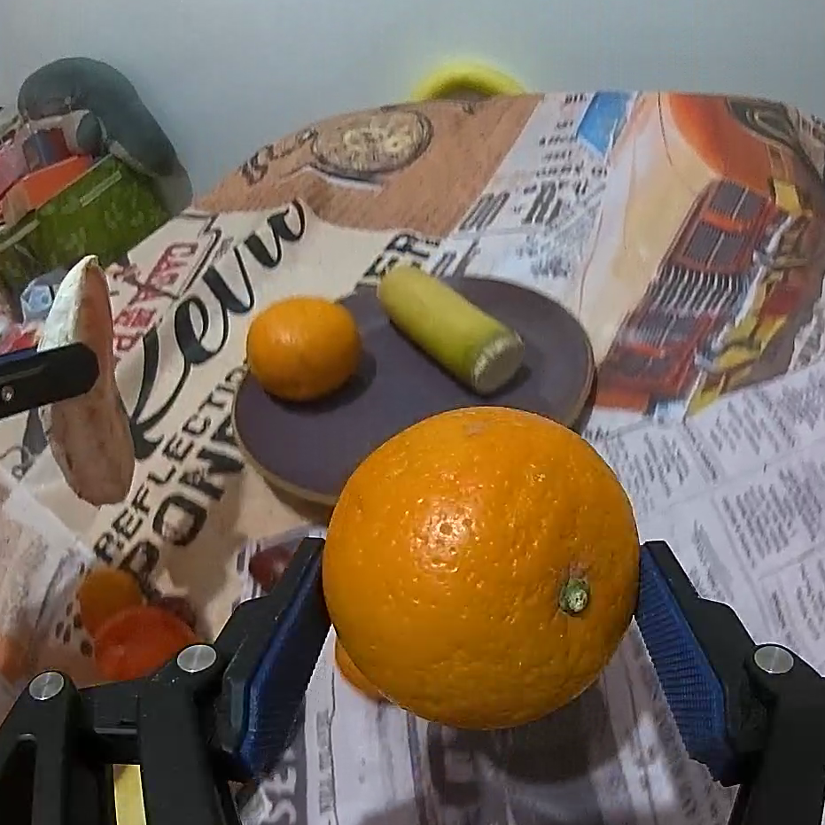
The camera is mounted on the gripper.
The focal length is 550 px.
Query: Give me the direct distance from the green box at pixel (109, 206) to the dark round plate at pixel (307, 450). (Unit: metres)
Result: 1.497
Query: The yellow-green cut stalk at pixel (463, 338): how wide? (Unit: metres)
Result: 0.036
Query: Distance from camera: which is greater, the yellow-green cut stalk at pixel (463, 338) or the green box at pixel (109, 206)?
Result: green box
